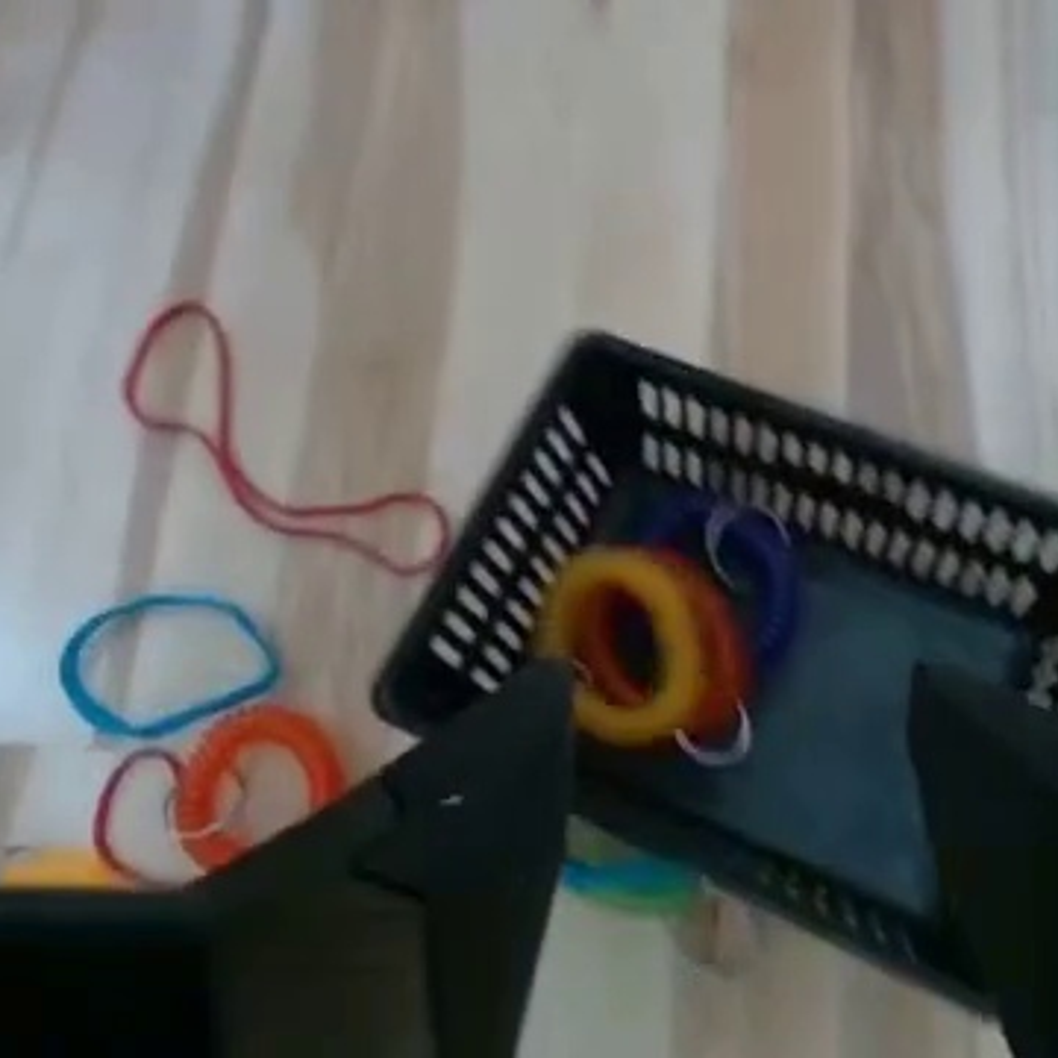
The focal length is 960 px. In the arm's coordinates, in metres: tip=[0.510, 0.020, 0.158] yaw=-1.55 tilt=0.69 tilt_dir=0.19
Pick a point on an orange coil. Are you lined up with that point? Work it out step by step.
Orange coil: at (263, 724)
Where the gripper would land if it went straight down: (774, 782)
Error right in the image ≈ -0.152 m
Error up in the image ≈ 0.018 m
Image right, in the arm's axes = (cos(yaw), sin(yaw)) = (cos(-1.55), sin(-1.55)) = (0.021, -1.000)
Image up, in the arm's axes = (-sin(yaw), cos(yaw)) = (1.000, 0.021)
Move = error right × image right + error up × image up = -0.152 × (0.021, -1.000) + 0.018 × (1.000, 0.021) = (0.015, 0.152) m
Goal = tip + move = (0.510, 0.020) + (0.015, 0.152) = (0.525, 0.172) m
Distance to move = √(0.015² + 0.152²) = 0.153 m
Lined up (within 0.02 m)? 0.153 ≥ 0.02, so no
